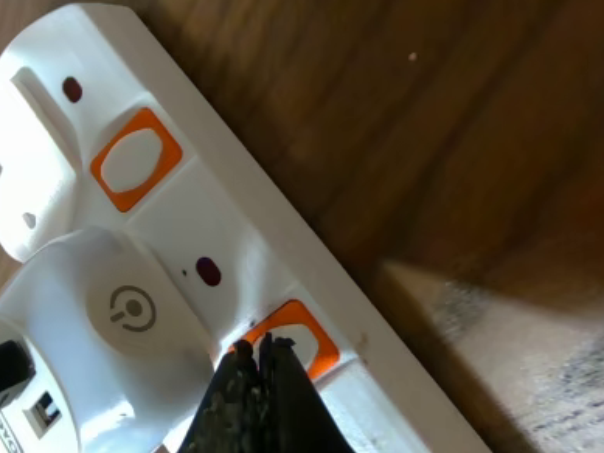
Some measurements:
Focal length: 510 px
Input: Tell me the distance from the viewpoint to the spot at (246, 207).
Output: 0.112 m.
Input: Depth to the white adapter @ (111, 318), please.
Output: 0.090 m.
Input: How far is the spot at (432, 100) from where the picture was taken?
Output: 0.104 m.
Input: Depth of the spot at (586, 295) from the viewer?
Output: 0.102 m.
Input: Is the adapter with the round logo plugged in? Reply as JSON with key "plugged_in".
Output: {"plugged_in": true}
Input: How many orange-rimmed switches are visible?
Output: Two orange-rimmed switches are visible.
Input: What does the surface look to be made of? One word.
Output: Wood
